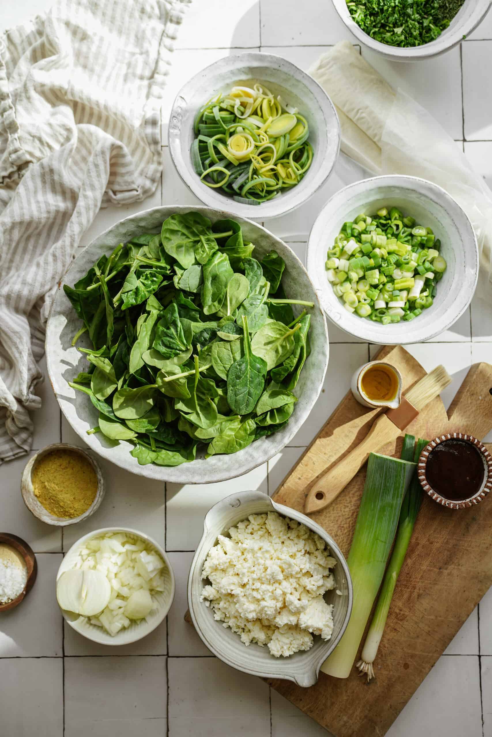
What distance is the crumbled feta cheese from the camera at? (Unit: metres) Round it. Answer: Along the camera's viewing axis, the crumbled feta cheese is 0.77 meters out.
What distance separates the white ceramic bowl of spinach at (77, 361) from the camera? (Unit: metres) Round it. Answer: Measured from the camera, the white ceramic bowl of spinach at (77, 361) is 0.77 meters away.
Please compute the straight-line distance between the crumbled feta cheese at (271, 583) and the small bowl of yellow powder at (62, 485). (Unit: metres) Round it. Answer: The Euclidean distance from the crumbled feta cheese at (271, 583) to the small bowl of yellow powder at (62, 485) measures 0.25 meters.
